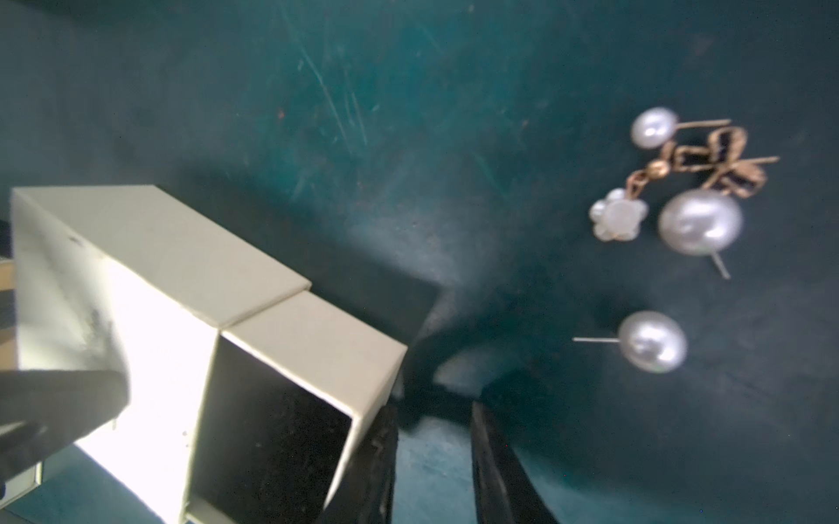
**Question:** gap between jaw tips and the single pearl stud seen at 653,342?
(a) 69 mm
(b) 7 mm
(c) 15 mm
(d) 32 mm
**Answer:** (a) 69 mm

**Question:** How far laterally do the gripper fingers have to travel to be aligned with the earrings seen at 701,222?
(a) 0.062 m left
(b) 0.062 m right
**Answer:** (b) 0.062 m right

